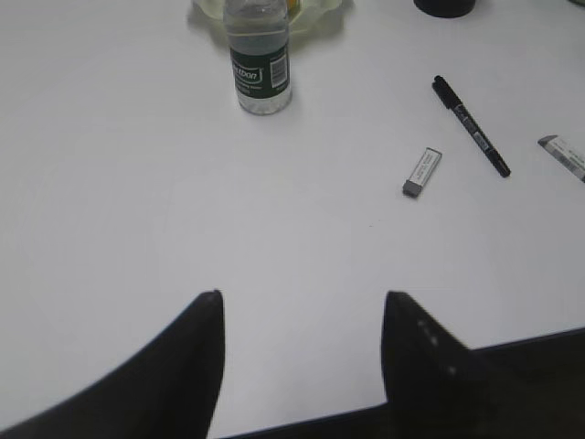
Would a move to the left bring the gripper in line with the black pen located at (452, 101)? No
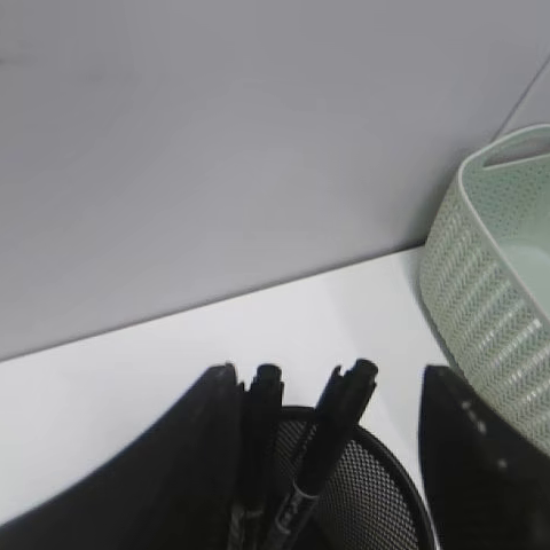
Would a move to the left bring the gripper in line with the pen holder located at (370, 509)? No
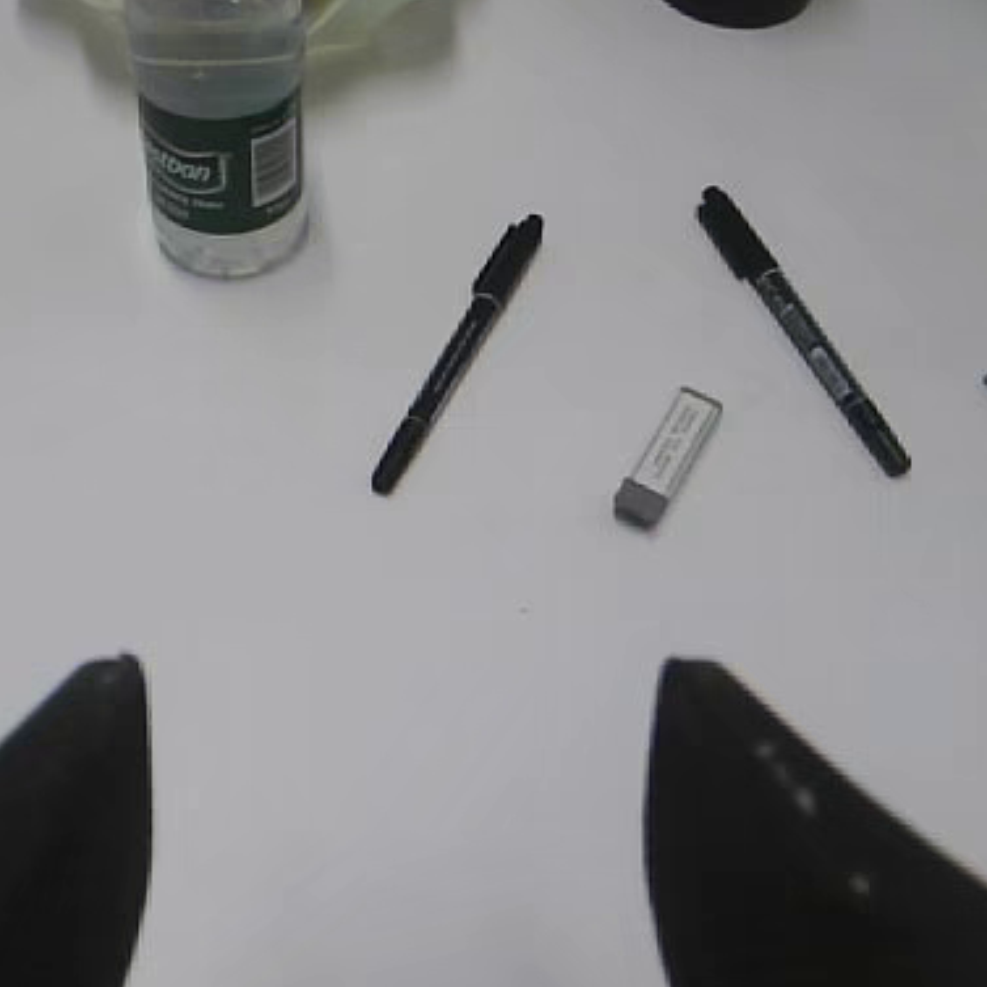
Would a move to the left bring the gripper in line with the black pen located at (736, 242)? No
